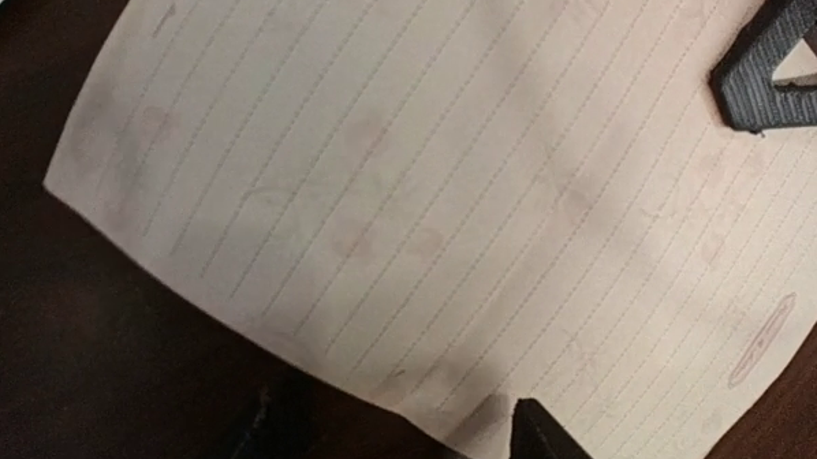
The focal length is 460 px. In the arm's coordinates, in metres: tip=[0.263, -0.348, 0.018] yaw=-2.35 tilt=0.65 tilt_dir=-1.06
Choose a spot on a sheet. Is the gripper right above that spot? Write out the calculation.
Sheet: at (394, 116)
Spot straight below the gripper: (388, 411)
Offset right in the image ≈ -0.001 m
Offset up in the image ≈ 0.071 m
Image right, in the arm's axes = (cos(yaw), sin(yaw)) = (cos(-2.35), sin(-2.35)) = (-0.703, -0.711)
Image up, in the arm's axes = (-sin(yaw), cos(yaw)) = (0.711, -0.703)
Move = offset right * image right + offset up * image up = -0.001 * (-0.703, -0.711) + 0.071 * (0.711, -0.703) = (0.051, -0.049) m
New position = tip + move = (0.263, -0.348) + (0.051, -0.049) = (0.314, -0.397) m
Length of the move = sqrt(0.051^2 + (-0.049)^2) = 0.071 m
Lined up (within 0.02 m)? 0.071 >= 0.02, so no
